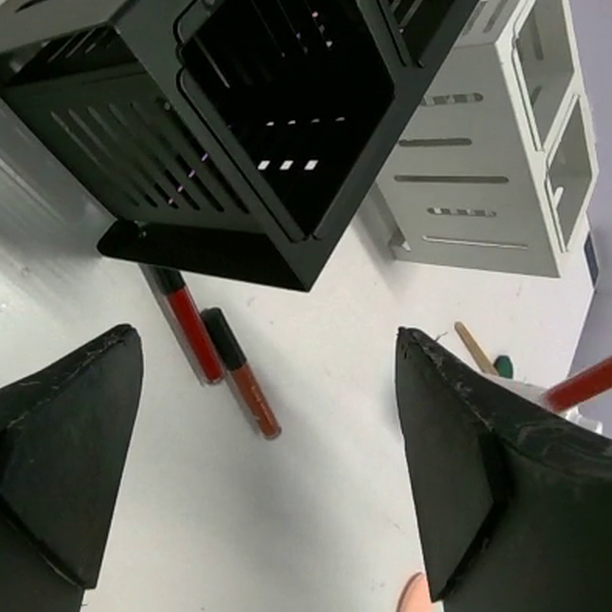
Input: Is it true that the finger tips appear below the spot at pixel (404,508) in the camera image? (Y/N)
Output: N.
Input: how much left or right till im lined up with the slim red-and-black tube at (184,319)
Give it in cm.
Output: Roughly 5.0 cm left.
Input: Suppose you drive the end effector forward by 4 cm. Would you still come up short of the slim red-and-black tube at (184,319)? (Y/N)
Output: Y
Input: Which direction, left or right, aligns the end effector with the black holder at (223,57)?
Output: Left.
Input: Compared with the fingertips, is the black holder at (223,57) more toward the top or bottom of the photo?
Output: The black holder at (223,57) is nearer the top of the photo than the fingertips.
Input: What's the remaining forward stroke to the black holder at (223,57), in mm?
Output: About 163 mm along the axis.
